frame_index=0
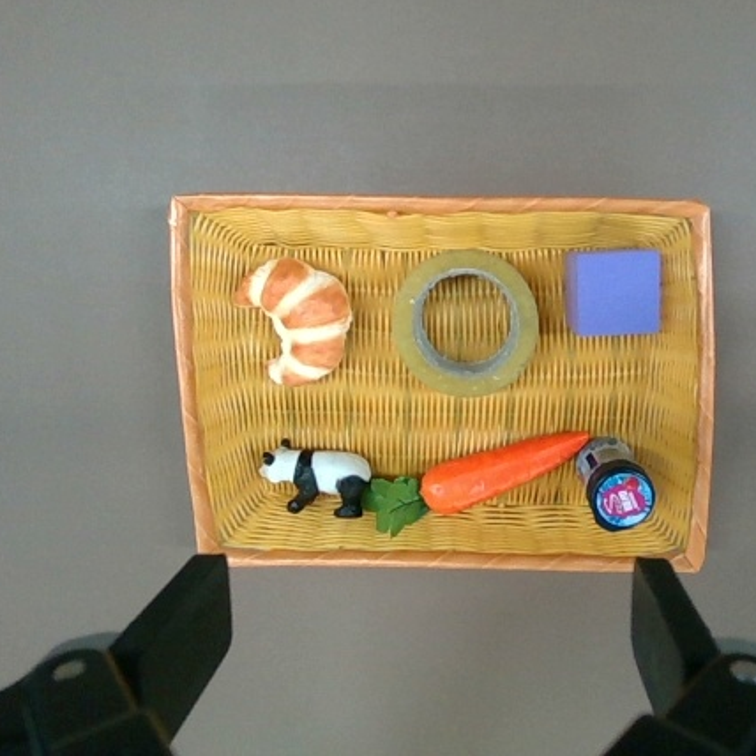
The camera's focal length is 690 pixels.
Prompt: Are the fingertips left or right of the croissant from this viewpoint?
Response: right

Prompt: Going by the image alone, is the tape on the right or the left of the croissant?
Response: right

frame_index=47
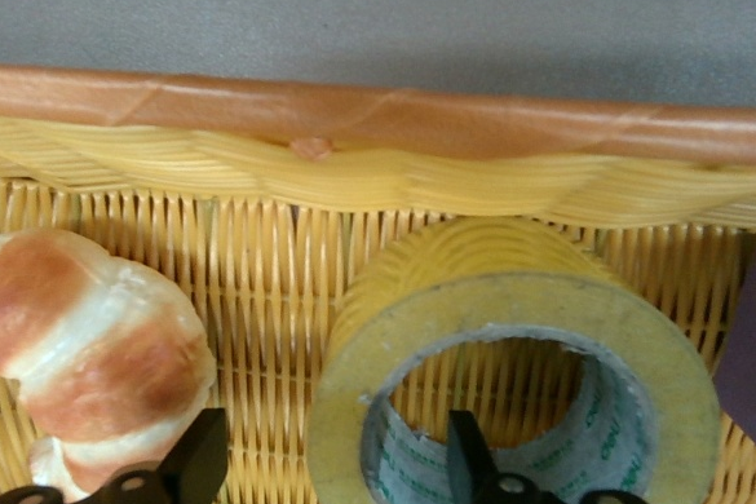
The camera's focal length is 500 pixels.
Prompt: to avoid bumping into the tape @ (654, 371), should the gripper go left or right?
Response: left

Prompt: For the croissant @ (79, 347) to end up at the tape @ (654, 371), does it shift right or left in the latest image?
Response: right

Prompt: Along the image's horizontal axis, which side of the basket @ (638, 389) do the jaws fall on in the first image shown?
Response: left

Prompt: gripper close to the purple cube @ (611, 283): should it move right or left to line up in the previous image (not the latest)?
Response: right

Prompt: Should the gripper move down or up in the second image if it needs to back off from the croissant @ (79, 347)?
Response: down

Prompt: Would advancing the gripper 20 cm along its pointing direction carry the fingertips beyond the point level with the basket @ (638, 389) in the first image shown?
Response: no

